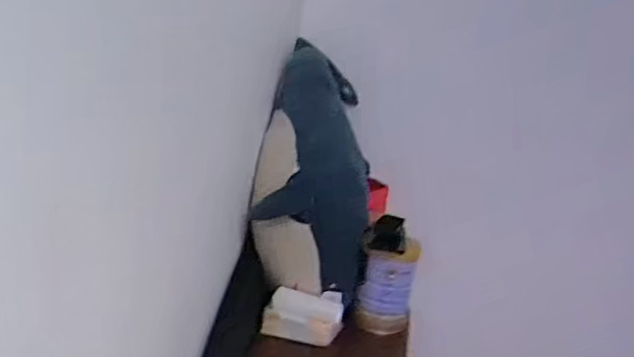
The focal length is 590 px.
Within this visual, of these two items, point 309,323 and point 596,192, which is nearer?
point 596,192

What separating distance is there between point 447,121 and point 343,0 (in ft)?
2.05

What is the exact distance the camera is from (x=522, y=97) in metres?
0.96

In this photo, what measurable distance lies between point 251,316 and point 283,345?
88 mm

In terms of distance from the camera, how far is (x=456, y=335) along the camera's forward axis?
116.5cm

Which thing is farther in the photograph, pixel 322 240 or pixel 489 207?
pixel 322 240

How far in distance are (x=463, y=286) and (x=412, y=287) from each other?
16.1cm

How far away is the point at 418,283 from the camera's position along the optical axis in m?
1.27

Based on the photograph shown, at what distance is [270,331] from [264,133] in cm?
44.1

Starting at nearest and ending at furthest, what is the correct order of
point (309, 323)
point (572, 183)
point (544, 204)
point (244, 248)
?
point (572, 183) → point (544, 204) → point (309, 323) → point (244, 248)

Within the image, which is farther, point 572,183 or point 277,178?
point 277,178

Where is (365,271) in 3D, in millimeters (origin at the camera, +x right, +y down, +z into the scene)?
(100, 192, 1216)

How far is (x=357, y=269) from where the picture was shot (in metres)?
1.21

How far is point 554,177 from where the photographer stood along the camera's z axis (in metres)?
0.80

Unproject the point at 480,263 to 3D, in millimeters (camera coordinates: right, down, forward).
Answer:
(303, 156, 1088)

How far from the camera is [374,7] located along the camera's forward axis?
158.7 cm

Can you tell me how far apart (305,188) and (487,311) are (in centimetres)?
42.9

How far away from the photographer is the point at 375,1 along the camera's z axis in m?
1.59

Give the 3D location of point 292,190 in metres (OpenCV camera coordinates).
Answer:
(-0.051, 0.025, 1.238)

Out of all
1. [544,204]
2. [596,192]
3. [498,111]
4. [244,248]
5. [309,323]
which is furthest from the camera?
[244,248]

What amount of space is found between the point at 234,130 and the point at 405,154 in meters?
0.40

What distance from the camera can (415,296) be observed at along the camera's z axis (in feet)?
4.17

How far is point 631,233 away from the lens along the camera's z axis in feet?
1.89
